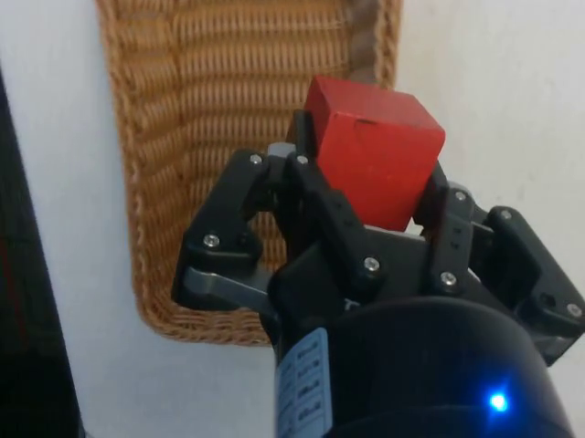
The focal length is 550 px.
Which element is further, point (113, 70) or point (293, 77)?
point (293, 77)

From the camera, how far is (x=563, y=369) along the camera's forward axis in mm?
502

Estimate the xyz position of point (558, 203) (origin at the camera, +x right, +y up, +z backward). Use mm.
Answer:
(209, 20, -445)

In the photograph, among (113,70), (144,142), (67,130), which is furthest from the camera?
(67,130)

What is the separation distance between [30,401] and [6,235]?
0.40 meters

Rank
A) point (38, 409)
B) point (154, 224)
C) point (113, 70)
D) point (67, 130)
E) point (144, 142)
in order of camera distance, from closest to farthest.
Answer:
1. point (113, 70)
2. point (144, 142)
3. point (154, 224)
4. point (67, 130)
5. point (38, 409)

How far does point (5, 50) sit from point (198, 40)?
6.16 inches

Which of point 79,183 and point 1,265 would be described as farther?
point 1,265

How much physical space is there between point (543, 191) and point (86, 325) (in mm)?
417

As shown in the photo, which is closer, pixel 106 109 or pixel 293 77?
pixel 293 77

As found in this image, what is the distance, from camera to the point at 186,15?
1.313 ft

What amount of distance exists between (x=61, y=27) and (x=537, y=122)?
0.36 meters

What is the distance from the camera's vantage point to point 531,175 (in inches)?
17.25

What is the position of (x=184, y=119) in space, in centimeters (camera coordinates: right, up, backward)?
(-8.4, 8.3, -42.7)

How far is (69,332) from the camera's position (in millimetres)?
529

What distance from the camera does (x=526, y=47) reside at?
404mm

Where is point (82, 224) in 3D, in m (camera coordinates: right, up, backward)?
(-0.183, 0.003, -0.484)

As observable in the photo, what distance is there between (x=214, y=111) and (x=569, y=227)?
297 mm

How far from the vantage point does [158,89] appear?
1.316ft

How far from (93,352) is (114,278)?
3.39 inches

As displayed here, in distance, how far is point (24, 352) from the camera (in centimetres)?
148.3

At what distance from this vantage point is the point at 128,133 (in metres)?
0.39

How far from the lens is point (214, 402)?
0.55 m
